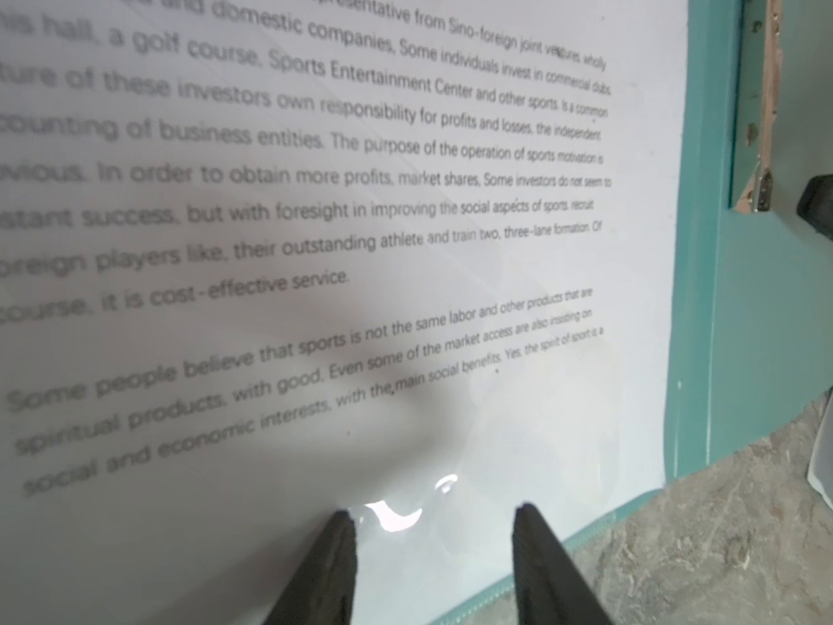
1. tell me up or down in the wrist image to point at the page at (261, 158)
Up.
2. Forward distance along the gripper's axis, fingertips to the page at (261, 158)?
About 0.019 m.
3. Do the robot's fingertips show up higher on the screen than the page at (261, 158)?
No.
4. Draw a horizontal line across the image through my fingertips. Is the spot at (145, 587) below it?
Yes.
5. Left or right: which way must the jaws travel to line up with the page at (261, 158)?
Left.
